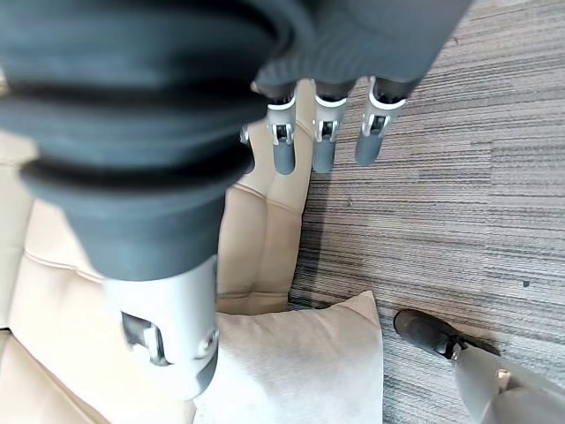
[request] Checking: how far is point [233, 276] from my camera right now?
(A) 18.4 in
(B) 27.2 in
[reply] A
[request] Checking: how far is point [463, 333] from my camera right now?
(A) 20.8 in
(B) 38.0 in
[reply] A
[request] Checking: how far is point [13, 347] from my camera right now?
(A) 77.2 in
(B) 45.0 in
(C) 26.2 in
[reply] C
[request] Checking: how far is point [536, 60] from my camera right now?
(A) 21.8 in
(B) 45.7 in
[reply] A
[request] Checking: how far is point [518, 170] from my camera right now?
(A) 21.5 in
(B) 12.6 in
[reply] A
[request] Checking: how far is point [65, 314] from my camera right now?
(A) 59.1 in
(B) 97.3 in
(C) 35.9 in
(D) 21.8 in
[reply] D
